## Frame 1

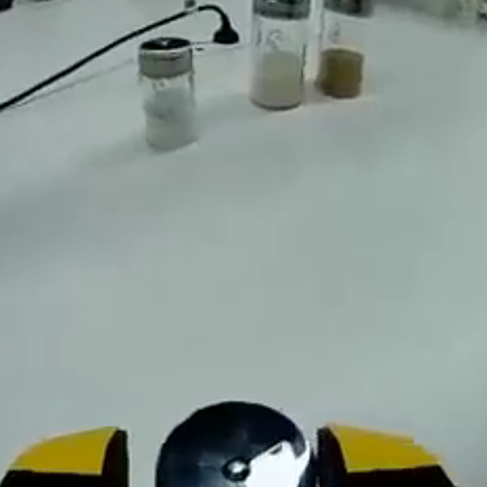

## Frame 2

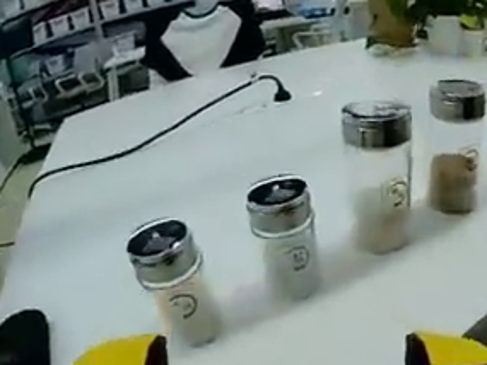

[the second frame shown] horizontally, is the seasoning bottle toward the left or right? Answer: Right.
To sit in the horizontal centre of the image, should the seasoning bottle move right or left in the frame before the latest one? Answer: Right.
